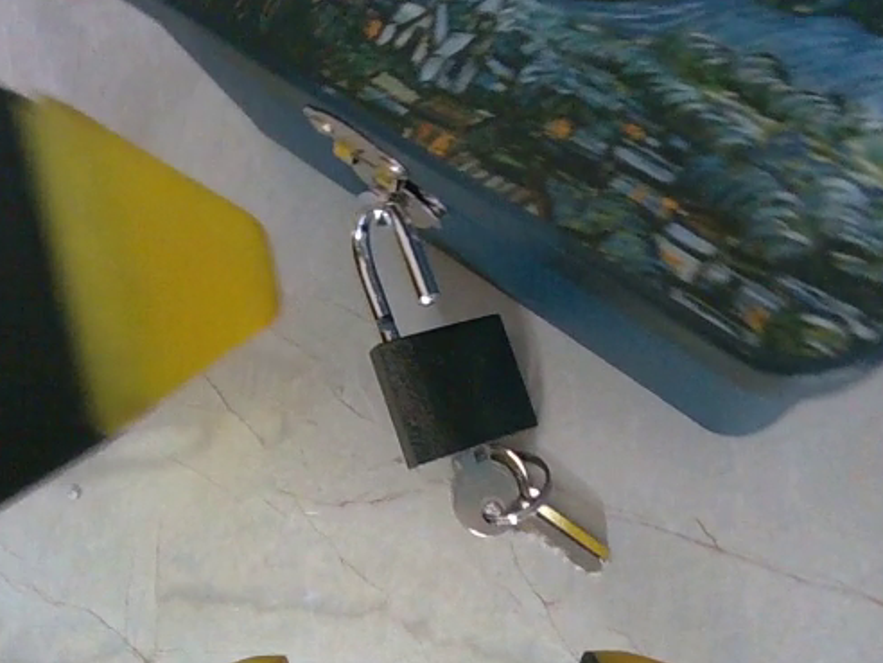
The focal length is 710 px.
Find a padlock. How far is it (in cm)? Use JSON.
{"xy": [451, 381], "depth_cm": 15.5}
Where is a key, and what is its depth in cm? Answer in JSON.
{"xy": [498, 498], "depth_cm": 16.7}
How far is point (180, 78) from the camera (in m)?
0.22
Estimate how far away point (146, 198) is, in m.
0.08
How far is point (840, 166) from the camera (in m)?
0.09
